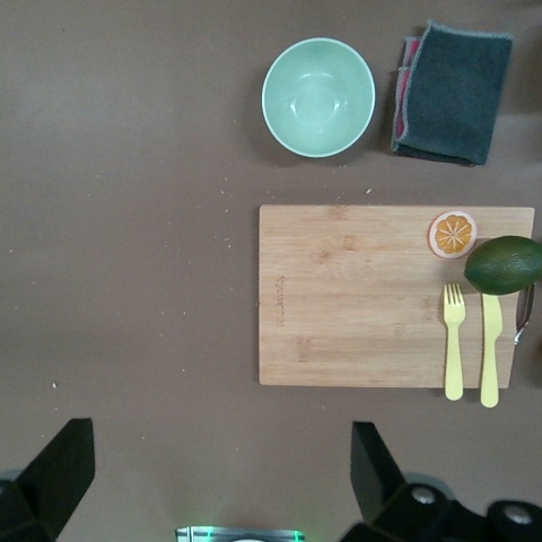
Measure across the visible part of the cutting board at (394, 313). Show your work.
Real size: about 23.6 cm
Edges: (394, 386), (396, 206)
Size in the image = sqrt((396 - 394)^2 + (386 - 206)^2) = 180 px
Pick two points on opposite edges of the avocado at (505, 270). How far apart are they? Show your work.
Real size: about 6.4 cm
Edges: (505, 236), (505, 294)
Size in the image = 294 - 236 = 58 px
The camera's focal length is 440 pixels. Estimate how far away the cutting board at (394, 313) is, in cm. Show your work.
Distance = focal length * real size / size in the image = 440 * 23.6 / 180 = 57.7 cm
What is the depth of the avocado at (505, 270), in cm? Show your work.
Distance = focal length * real size / size in the image = 440 * 6.4 / 58 = 48.6 cm
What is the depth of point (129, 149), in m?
0.538
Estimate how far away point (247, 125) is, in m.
0.525
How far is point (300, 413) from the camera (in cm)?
60.6
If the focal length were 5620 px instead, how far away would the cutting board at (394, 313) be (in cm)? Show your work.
Distance = focal length * real size / size in the image = 5620 * 23.6 / 180 = 736.8 cm
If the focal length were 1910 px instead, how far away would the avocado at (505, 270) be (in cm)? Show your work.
Distance = focal length * real size / size in the image = 1910 * 6.4 / 58 = 210.8 cm
